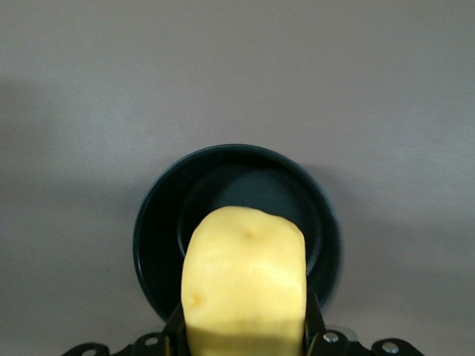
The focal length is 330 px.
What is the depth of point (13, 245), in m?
0.37
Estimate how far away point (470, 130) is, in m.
0.33
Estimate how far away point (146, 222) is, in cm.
28.2
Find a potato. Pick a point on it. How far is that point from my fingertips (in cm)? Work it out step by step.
Where the fingertips would meet: at (249, 309), depth ~ 16.4 cm
Potato: at (244, 282), depth ~ 12.7 cm
Forward = object depth - fingertip depth = 12.7 - 16.4 = -3.7 cm
Right of the fingertips ~ 0.0 cm
Down from the fingertips ~ -2.4 cm
Straight-line distance = sqrt(forward**2 + right**2 + down**2) = sqrt((-3.7)**2 + 0.0**2 + (-2.4)**2) = 4.4 cm
